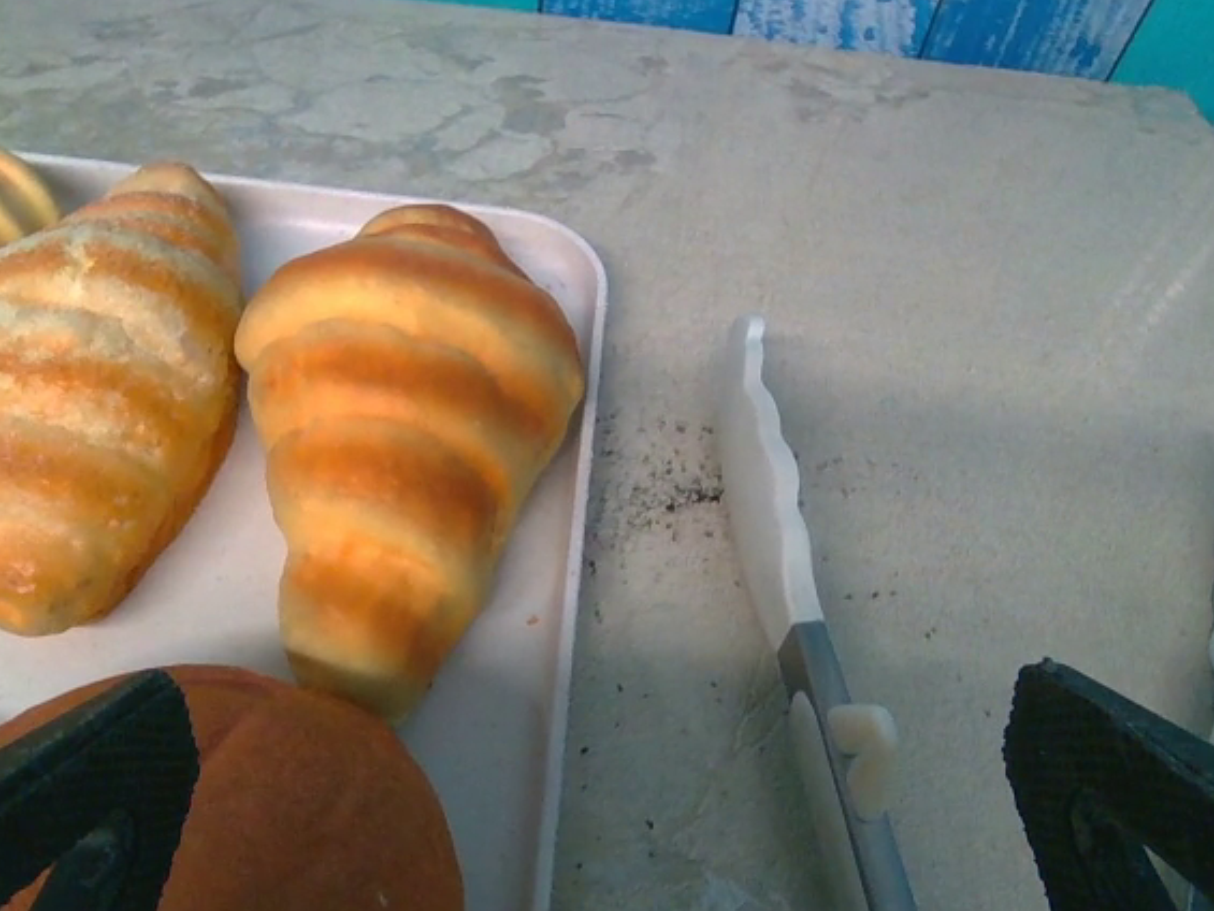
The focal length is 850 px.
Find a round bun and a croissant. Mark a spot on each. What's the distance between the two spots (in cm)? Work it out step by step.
Round bun: at (314, 843), depth: about 11.6 cm
Croissant: at (415, 370), depth: about 17.7 cm
Offset across the image: about 6.9 cm
Depth offset = 17.7 - 11.6 = 6.1 cm
Straight-line distance = sqrt(offset across the image^2 + depth offset^2) = sqrt(6.9^2 + 6.1^2) = 9.2 cm
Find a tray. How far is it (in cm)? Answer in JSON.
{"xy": [486, 735], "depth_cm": 17.0}
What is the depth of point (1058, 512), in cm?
22.5
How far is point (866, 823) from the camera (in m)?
0.15
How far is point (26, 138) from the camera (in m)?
0.30
